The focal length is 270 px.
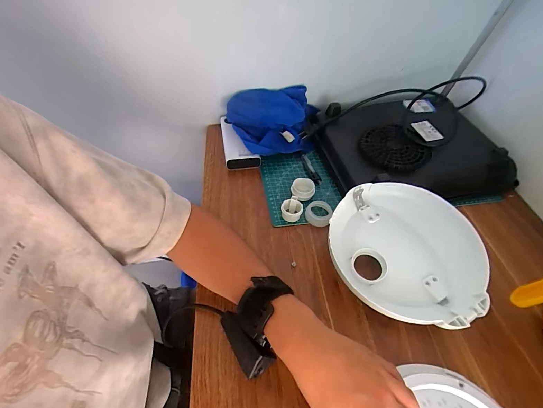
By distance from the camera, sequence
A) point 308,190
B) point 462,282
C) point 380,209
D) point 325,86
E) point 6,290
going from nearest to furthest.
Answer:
point 6,290, point 462,282, point 380,209, point 308,190, point 325,86

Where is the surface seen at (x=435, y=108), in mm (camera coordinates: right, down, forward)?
(357, -208, 597)

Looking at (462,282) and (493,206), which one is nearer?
(462,282)

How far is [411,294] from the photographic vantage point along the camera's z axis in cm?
35.9

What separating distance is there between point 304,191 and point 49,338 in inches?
14.70

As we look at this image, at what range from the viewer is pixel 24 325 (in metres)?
0.201

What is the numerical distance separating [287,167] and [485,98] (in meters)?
0.462

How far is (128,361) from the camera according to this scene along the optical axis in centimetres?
31.0

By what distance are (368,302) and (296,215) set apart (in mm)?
165

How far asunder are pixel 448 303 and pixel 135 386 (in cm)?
39.7

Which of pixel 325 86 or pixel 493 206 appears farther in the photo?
pixel 325 86

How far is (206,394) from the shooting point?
0.982 feet

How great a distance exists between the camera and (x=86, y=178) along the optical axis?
0.831ft

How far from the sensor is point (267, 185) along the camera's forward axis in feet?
1.675

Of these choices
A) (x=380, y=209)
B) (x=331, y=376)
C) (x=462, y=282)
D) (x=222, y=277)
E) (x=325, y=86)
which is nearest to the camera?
(x=331, y=376)

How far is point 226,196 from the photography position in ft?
1.599

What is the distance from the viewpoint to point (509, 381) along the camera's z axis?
0.327 metres

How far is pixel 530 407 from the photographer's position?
31.3 cm

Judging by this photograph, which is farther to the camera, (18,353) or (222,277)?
(222,277)

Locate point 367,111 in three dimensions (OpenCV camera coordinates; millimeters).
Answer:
(195, -189, 559)

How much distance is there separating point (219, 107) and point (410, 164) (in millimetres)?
413

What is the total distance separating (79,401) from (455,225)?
0.481m

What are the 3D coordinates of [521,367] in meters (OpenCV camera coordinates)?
(0.303, 0.198, 0.332)
